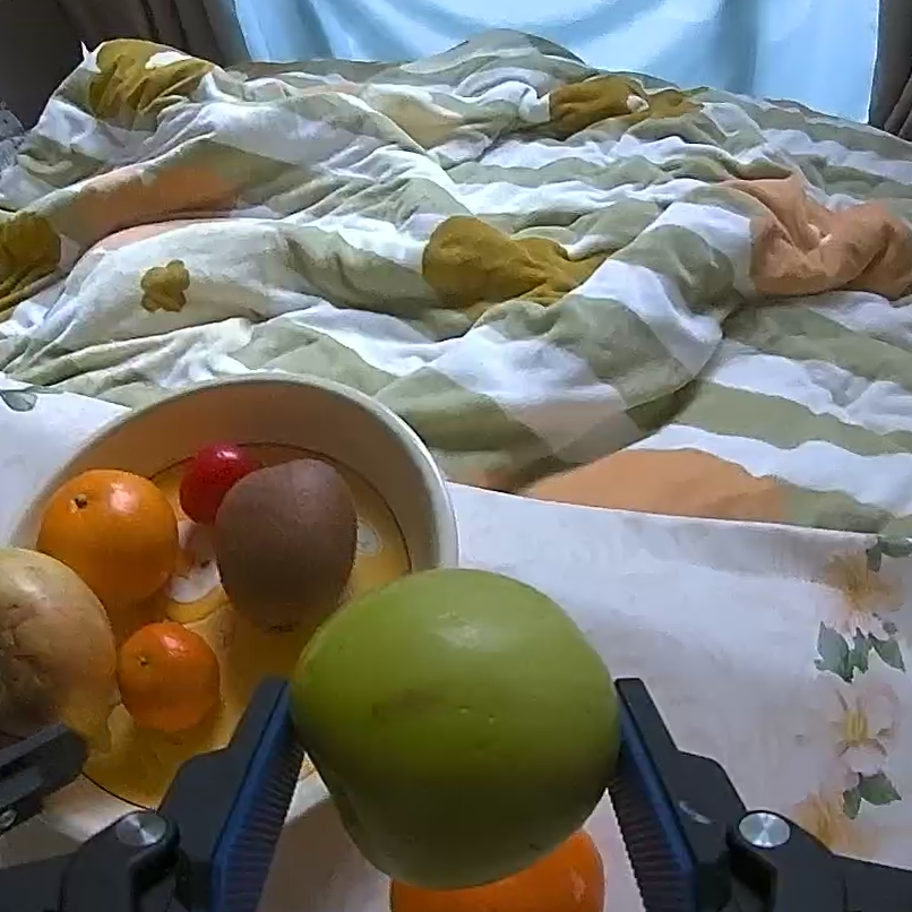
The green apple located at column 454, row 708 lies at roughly 3.5in from the camera.
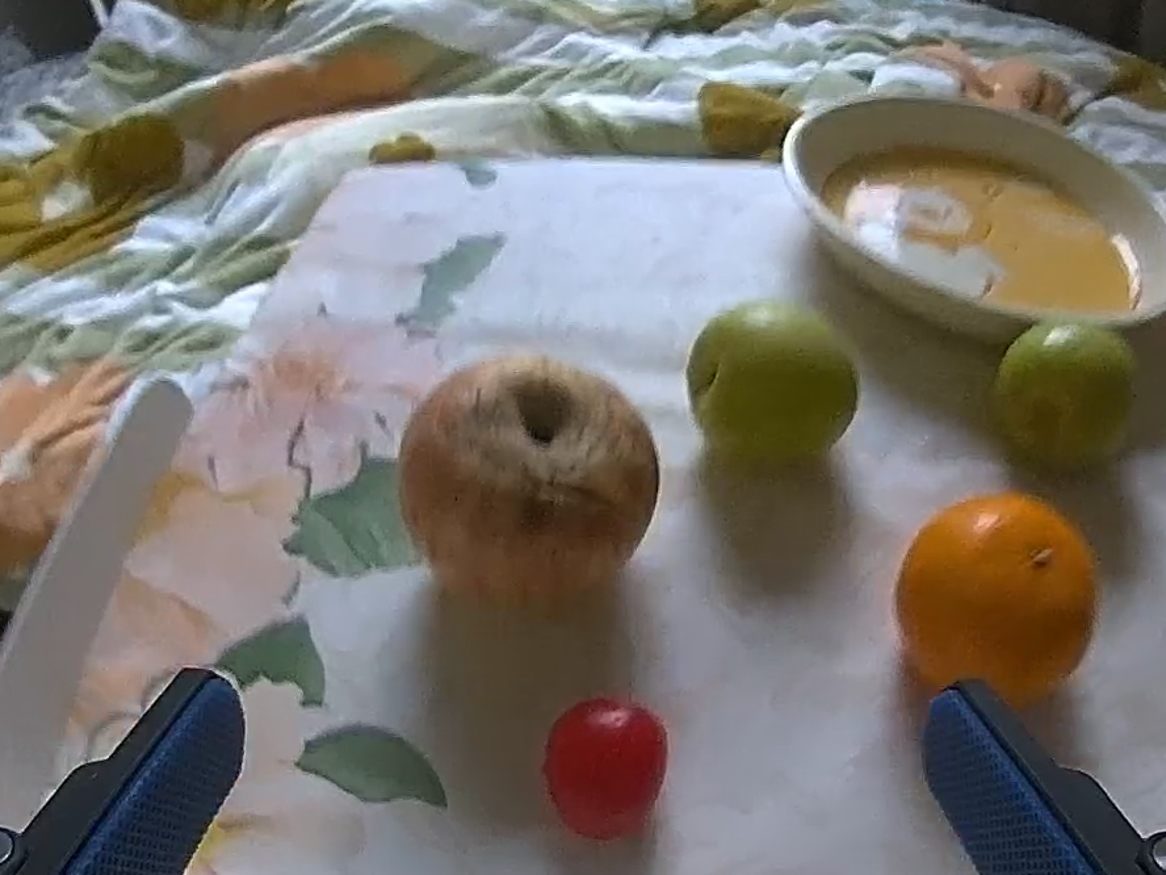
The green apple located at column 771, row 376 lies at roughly 9.2in from the camera.
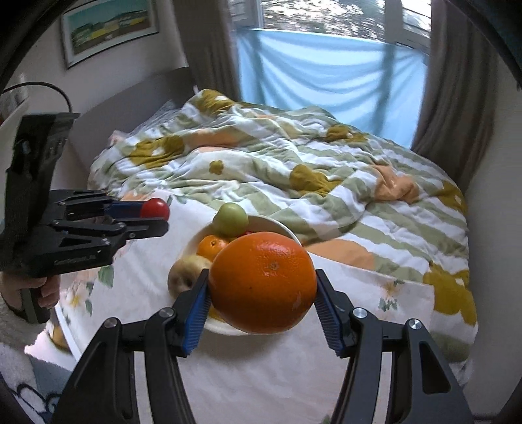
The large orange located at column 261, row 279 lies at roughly 3.5in from the camera.
